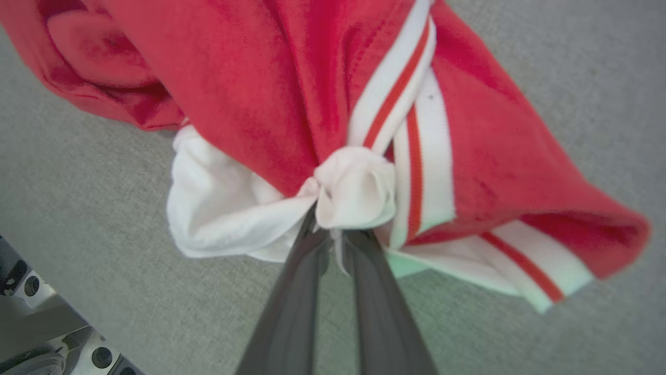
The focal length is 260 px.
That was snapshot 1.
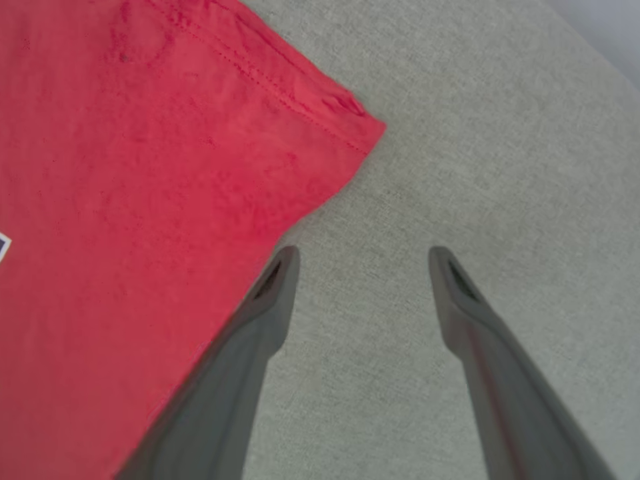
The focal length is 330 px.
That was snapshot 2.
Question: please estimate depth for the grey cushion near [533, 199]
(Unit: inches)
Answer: 7.0

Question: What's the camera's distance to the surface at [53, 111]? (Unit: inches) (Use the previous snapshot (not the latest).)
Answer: 5.5

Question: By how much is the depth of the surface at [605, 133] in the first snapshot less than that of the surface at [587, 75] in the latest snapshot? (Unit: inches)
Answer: 2.2

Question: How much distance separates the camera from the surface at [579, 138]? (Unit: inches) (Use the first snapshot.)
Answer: 4.5

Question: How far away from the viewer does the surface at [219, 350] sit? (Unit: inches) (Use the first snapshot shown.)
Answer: 4.8

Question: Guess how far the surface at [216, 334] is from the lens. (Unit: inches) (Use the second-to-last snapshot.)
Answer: 4.8

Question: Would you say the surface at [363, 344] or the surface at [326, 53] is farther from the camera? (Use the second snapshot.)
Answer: surface at [363, 344]

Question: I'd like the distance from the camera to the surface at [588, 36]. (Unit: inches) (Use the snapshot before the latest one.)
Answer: 4.8

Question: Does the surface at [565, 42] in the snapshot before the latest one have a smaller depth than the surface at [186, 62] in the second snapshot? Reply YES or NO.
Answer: YES.

